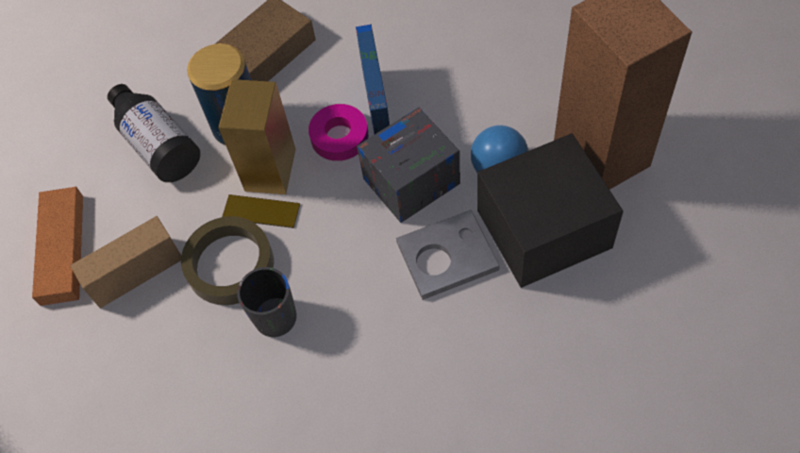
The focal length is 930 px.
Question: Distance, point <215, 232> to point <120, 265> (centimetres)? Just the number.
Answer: 11.4

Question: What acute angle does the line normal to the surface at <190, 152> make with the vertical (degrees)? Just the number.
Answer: 90

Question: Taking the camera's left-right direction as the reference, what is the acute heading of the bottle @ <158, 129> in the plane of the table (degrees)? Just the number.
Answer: 50

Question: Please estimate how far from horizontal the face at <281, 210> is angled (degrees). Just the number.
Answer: 0

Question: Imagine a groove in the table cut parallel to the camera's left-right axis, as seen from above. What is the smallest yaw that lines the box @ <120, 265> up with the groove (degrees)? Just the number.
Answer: 34

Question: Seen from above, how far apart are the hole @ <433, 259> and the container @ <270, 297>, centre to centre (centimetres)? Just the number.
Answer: 18.5

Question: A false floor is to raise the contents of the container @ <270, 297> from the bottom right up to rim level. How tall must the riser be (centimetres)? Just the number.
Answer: 6.6

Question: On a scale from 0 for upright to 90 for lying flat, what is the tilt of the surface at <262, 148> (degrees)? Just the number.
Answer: 0

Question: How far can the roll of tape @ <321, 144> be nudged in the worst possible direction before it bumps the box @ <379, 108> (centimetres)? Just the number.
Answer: 0.6

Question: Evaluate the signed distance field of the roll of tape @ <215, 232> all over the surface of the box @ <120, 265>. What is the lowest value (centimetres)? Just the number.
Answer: 0.5

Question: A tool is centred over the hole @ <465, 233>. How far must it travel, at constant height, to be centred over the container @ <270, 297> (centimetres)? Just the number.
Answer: 23.1

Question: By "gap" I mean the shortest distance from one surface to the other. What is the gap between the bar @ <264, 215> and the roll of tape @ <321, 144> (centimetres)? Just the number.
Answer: 6.8

